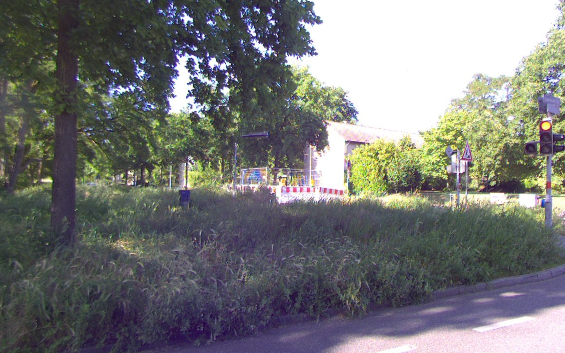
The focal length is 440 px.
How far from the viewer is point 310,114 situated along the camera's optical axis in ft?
105

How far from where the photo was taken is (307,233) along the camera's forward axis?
7.40 metres

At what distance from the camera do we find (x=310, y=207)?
894 cm

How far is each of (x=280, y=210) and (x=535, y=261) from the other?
482 cm

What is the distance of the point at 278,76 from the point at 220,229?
7.90 ft

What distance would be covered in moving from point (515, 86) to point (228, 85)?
33315mm

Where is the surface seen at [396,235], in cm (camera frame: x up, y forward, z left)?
(-101, 768, -202)

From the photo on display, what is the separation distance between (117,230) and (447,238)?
5.50 m

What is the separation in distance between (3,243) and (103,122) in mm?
26812

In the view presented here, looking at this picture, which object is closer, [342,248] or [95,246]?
[95,246]

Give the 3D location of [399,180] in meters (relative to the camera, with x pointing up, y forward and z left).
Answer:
(-0.34, 45.67, -12.39)

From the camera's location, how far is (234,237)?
6512 mm

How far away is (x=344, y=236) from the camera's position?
7521 millimetres

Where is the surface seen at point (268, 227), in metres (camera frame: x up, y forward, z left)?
(-0.94, 8.36, 0.27)

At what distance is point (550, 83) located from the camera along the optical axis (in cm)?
3041

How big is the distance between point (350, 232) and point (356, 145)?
138 feet

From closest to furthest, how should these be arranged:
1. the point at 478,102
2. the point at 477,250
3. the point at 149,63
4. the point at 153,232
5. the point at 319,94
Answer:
1. the point at 149,63
2. the point at 477,250
3. the point at 153,232
4. the point at 319,94
5. the point at 478,102

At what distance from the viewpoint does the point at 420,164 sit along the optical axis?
4108cm

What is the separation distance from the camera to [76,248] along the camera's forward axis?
18.6 feet

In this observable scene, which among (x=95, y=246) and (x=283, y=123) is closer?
(x=95, y=246)

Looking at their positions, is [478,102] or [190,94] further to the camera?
[478,102]

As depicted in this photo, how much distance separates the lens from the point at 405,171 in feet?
147

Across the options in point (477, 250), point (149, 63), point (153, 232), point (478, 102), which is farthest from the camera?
point (478, 102)
